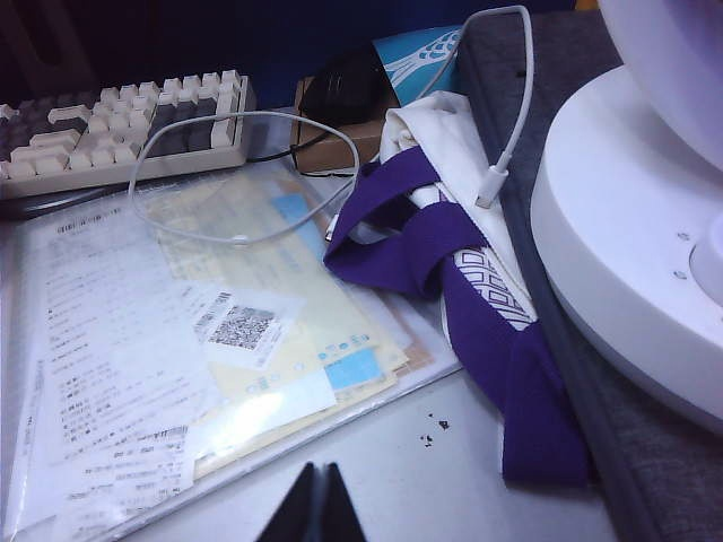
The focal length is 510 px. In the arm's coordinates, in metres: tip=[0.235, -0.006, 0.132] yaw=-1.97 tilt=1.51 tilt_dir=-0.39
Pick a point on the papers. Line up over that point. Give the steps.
Papers: at (103, 374)
Spot straight below the gripper: below the picture
Offset right in the picture ≈ -0.149 m
Offset up in the picture ≈ 0.134 m
Picture right, in the arm's axes = (cos(yaw), sin(yaw)) = (cos(-1.97), sin(-1.97)) = (-0.389, -0.921)
Picture up, in the arm's axes = (-sin(yaw), cos(yaw)) = (0.921, -0.389)
Move = offset right × picture right + offset up × picture up = -0.149 × (-0.389, -0.921) + 0.134 × (0.921, -0.389) = (0.181, 0.085) m
Goal = tip + move = (0.235, -0.006) + (0.181, 0.085) = (0.416, 0.079) m
Length of the move = √(0.181² + 0.085²) = 0.200 m
Lined up already (within 0.02 m)? 0.200 ≥ 0.02, so no
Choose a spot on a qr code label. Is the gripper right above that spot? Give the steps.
Qr code label: at (240, 328)
Spot straight below the gripper: below the picture
Offset right in the picture ≈ -0.080 m
Offset up in the picture ≈ 0.161 m
Picture right, in the arm's axes = (cos(yaw), sin(yaw)) = (cos(-1.97), sin(-1.97)) = (-0.389, -0.921)
Picture up, in the arm's axes = (-sin(yaw), cos(yaw)) = (0.921, -0.389)
Move = offset right × picture right + offset up × picture up = -0.080 × (-0.389, -0.921) + 0.161 × (0.921, -0.389) = (0.179, 0.011) m
Goal = tip + move = (0.235, -0.006) + (0.179, 0.011) = (0.414, 0.005) m
Length of the move = √(0.179² + 0.011²) = 0.179 m
Lined up (within 0.02 m)? 0.179 ≥ 0.02, so no
